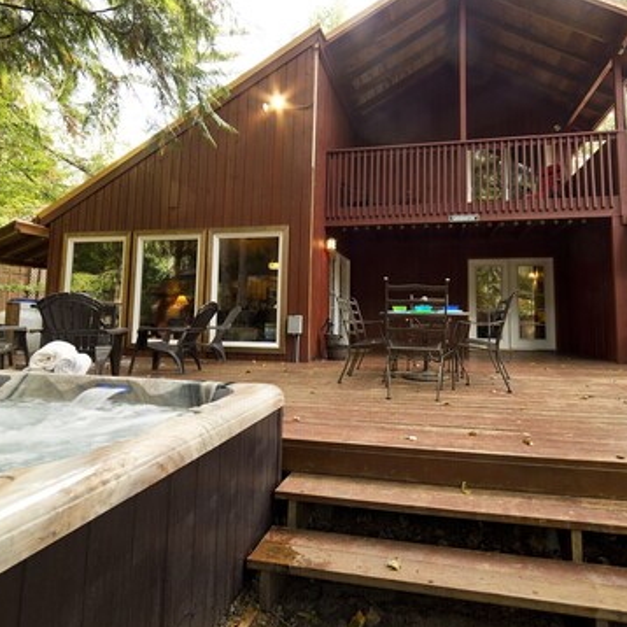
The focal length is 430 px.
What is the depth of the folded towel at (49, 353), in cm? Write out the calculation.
Edges: (30, 370), (68, 342)
Physical size ~ 33.8 cm
Size in pixels = sqrt((68 - 30)**2 + (370 - 342)**2) = 47 px
Distance = focal length * physical size / size in pixels = 430 * 33.8 / 47 = 309.2 cm
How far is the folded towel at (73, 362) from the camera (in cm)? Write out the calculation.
Edges: (55, 363), (94, 364)
Physical size ~ 28.6 cm
Size in pixels = sqrt((94 - 55)**2 + (364 - 363)**2) = 39 px
Distance = focal length * physical size / size in pixels = 430 * 28.6 / 39 = 315.3 cm
